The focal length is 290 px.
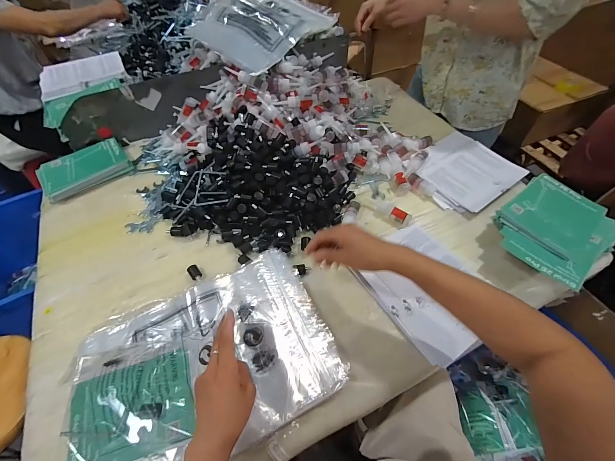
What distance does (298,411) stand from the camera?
41.2 cm

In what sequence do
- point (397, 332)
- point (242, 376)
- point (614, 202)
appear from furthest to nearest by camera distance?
point (614, 202)
point (397, 332)
point (242, 376)

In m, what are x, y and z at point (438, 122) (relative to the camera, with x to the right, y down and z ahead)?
(0.368, -0.306, 0.819)

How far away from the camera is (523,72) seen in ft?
2.41

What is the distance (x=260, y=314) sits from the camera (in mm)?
483

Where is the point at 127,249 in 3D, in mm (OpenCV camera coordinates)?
(-364, 38, 587)

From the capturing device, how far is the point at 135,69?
90.9 centimetres

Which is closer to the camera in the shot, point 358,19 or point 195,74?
point 195,74

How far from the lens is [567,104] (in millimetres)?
1487

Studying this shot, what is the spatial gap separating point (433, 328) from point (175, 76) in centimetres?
83.0

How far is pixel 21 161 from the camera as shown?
3.927ft

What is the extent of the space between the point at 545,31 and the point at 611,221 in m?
0.43

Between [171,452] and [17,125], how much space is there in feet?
4.47

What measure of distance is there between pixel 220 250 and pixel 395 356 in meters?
0.37

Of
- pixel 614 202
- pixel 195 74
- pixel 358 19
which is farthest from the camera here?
pixel 614 202

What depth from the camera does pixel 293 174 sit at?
2.037 ft

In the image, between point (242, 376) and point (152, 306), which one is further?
point (152, 306)

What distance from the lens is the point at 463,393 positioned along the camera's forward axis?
77.5 cm

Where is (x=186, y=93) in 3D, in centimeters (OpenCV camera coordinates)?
(-31.8, -36.0, 76.6)

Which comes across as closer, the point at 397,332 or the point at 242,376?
the point at 242,376

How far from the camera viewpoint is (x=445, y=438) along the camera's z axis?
502mm

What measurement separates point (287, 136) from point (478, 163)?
46.5 centimetres

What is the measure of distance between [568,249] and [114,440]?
0.77 meters
